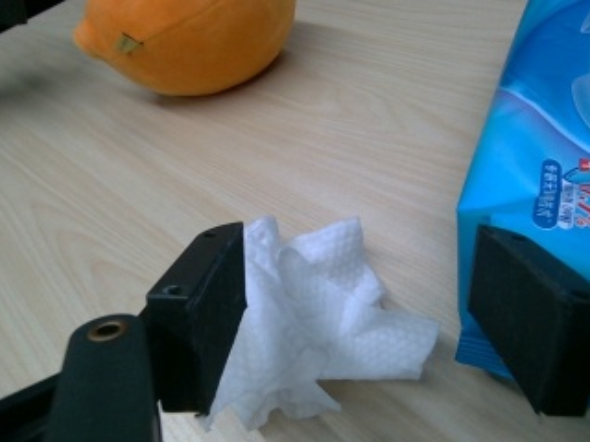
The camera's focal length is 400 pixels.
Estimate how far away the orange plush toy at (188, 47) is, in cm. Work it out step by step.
True span ≈ 13.2 cm
Endpoints: (82, 47), (281, 47)
Span in pixels = 281 - 82 = 199 px
Depth = focal length × true span / span in pixels = 400 × 13.2 / 199 = 26.5 cm
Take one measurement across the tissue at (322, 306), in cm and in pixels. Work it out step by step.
True span ≈ 6.8 cm
Endpoints: (320, 412), (324, 229)
Span in pixels = √((324 - 320)² + (412 - 229)²) = 183 px
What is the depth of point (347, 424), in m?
0.140
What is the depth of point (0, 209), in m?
0.261
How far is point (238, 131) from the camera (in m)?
0.262
